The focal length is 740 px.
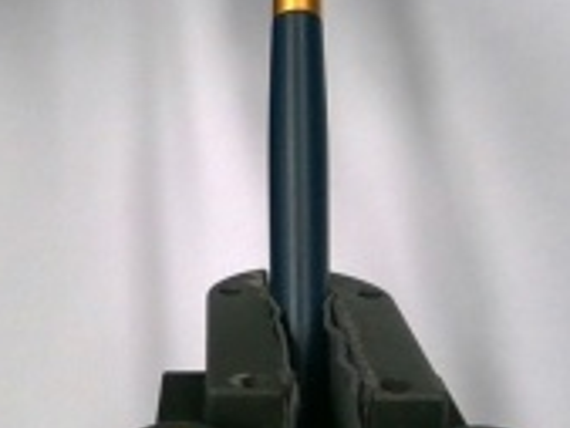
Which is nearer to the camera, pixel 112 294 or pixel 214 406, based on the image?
pixel 214 406

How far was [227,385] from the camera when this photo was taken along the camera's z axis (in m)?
0.078

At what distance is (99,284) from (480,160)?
11.1cm

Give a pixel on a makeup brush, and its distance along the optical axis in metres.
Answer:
(301, 126), 0.106 metres

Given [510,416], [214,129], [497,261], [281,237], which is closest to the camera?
[281,237]

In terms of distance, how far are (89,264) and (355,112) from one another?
8.9 centimetres

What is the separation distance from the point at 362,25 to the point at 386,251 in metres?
0.079

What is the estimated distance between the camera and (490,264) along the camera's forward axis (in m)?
0.195

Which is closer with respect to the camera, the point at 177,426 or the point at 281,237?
the point at 177,426

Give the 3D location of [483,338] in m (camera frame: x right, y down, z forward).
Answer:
(0.049, 0.031, 0.185)

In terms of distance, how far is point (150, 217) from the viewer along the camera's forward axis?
207 mm

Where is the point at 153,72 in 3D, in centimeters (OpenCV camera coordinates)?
(-4.2, -4.5, 23.4)

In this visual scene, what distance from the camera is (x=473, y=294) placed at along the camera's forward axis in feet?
0.625

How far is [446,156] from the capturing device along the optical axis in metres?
0.212

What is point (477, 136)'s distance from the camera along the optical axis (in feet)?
0.705

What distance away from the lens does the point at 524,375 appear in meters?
0.179

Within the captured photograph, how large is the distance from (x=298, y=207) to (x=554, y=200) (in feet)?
0.401

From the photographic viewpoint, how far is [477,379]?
0.589 ft
